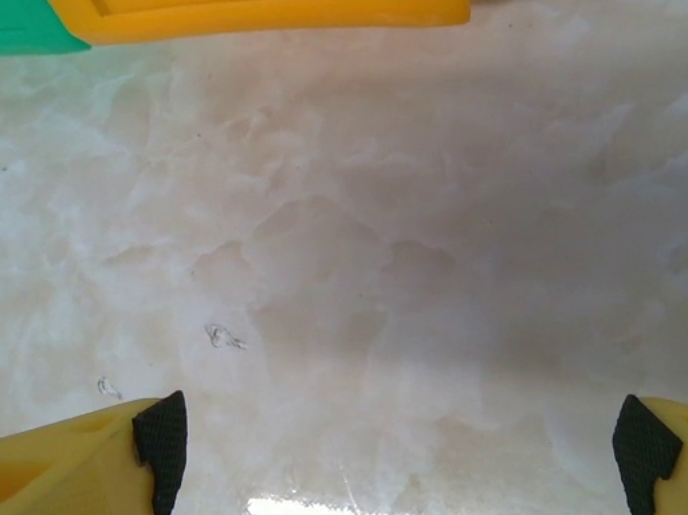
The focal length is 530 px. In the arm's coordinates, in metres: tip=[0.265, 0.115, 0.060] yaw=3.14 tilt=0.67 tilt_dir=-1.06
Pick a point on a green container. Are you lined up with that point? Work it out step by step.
Green container: pixel (12, 19)
Going straight down, the gripper lands at: (468, 379)
Offset right in the picture ~ -0.131 m
Offset up in the picture ~ 0.108 m
Picture right, in the arm's axes = (cos(yaw), sin(yaw)) = (cos(3.14), sin(3.14)) = (-1.000, 0.002)
Picture up, in the arm's axes = (-sin(yaw), cos(yaw)) = (-0.002, -1.000)
Move = offset right * picture right + offset up * picture up = -0.131 * (-1.000, 0.002) + 0.108 * (-0.002, -1.000) = (0.131, -0.108) m
Target = tip + move = (0.265, 0.115) + (0.131, -0.108) = (0.396, 0.007) m
Distance to move = sqrt(0.131**2 + (-0.108)**2) = 0.170 m
Lined up (within 0.02 m)? 0.170 >= 0.02, so no
